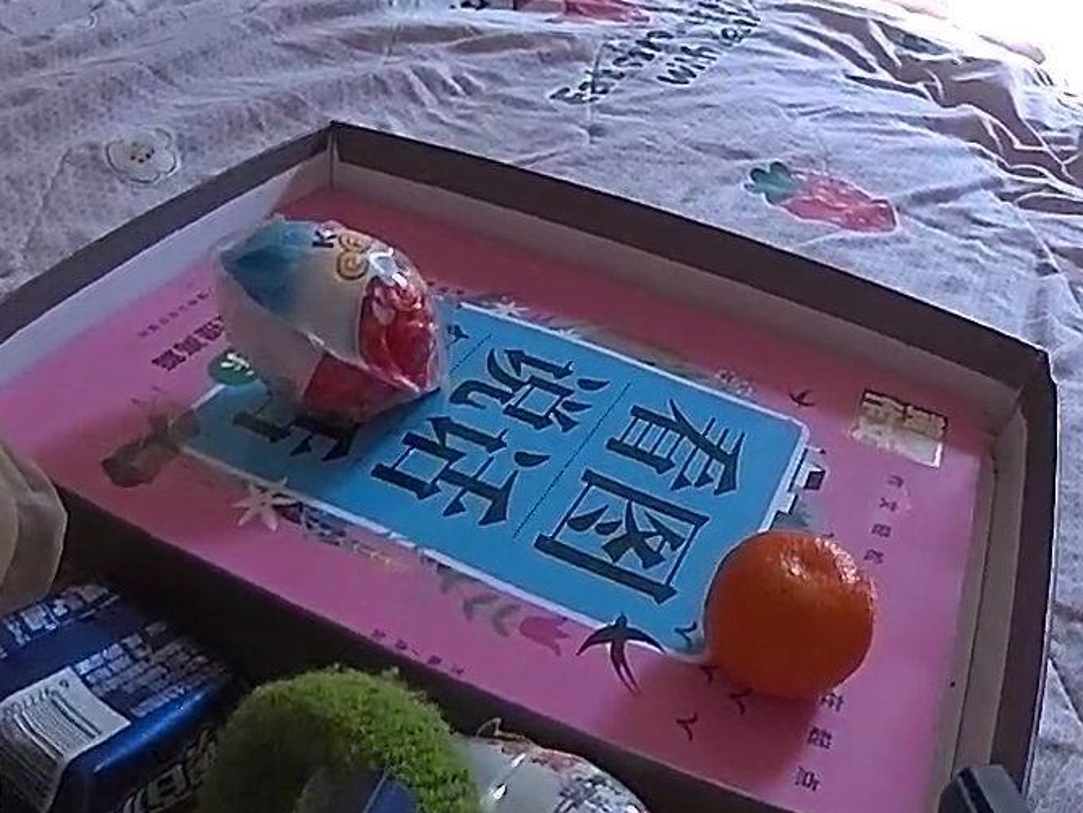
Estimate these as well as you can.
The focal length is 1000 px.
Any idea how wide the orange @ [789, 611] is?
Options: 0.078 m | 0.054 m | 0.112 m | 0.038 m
0.038 m
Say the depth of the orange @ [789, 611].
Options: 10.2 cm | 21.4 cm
21.4 cm
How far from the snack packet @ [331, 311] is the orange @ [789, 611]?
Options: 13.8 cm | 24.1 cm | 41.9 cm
13.8 cm
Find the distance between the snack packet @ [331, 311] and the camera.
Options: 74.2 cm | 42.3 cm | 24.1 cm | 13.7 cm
24.1 cm
